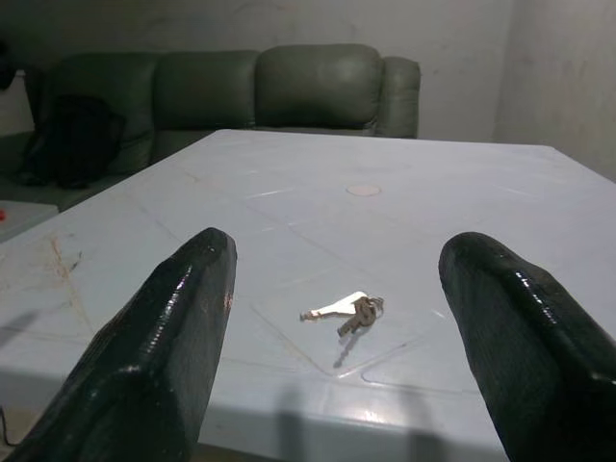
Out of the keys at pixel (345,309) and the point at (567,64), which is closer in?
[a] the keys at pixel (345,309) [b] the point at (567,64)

[a]

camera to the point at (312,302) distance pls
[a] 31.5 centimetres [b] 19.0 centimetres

[a]

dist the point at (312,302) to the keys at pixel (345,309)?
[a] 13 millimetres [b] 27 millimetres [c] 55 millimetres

[b]

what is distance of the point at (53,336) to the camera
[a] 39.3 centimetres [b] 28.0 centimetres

[b]

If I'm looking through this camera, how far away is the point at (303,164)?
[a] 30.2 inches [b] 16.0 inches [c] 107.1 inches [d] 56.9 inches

[a]

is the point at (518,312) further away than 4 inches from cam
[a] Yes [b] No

[b]

